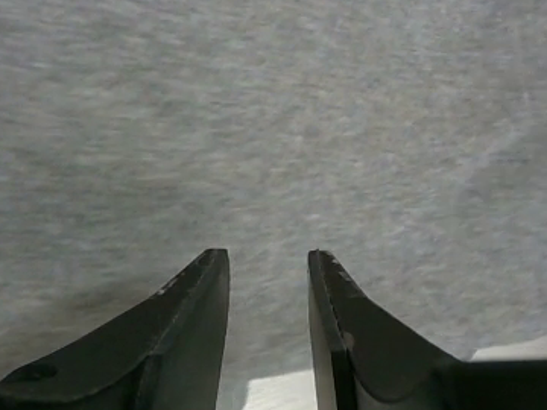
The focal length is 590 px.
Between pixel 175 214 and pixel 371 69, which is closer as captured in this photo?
pixel 175 214

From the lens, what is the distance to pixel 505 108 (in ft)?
0.788

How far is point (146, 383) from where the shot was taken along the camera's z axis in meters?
0.072

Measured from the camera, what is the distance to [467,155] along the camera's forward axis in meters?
0.230

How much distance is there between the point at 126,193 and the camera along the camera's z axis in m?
0.171

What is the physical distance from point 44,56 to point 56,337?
7.5 cm

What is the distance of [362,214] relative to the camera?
20.5 cm

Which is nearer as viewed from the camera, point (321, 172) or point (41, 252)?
point (41, 252)

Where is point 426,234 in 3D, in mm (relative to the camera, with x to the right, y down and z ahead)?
(57, 11, 218)

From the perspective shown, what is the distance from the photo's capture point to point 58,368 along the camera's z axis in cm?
7.6

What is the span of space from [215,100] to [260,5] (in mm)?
36

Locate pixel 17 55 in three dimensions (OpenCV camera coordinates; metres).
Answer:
(-0.067, -0.039, 0.154)

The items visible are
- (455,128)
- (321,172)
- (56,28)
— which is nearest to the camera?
(56,28)

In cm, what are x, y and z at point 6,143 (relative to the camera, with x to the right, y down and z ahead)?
(-6.9, -1.6, 15.4)

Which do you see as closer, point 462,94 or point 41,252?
point 41,252

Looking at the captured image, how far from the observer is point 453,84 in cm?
22.7

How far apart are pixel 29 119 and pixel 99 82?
2.1 cm

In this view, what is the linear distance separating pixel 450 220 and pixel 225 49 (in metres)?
0.107

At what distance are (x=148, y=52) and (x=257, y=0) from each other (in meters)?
0.041

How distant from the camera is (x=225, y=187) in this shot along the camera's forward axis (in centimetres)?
18.4

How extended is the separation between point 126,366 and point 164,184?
104mm

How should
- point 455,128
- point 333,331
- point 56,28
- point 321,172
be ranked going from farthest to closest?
point 455,128 > point 321,172 > point 56,28 > point 333,331

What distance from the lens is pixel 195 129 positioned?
179 millimetres
